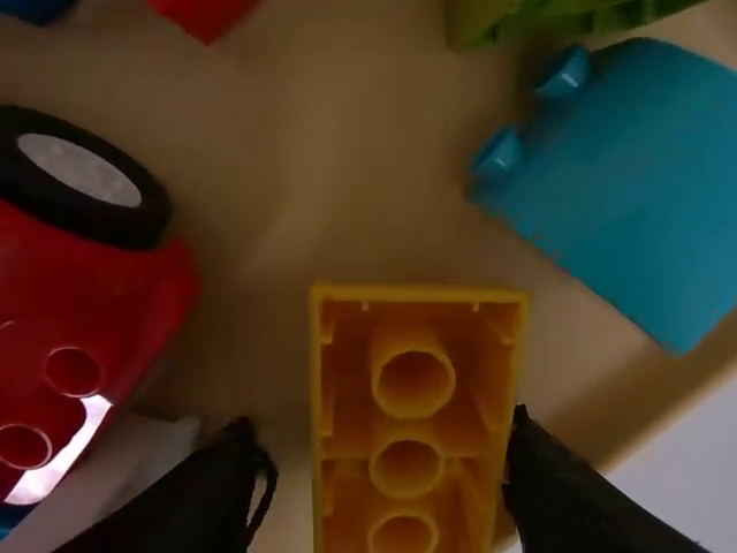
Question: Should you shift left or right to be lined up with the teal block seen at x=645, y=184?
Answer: Right

